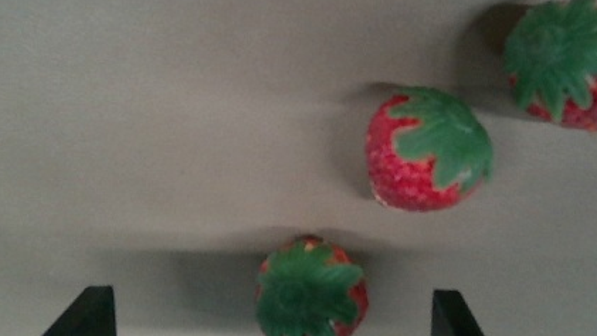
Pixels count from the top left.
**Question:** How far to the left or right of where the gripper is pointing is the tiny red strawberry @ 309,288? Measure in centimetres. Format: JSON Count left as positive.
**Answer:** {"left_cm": -0.9}

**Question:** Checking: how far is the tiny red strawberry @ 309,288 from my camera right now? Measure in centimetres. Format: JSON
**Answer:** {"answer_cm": 14.3}

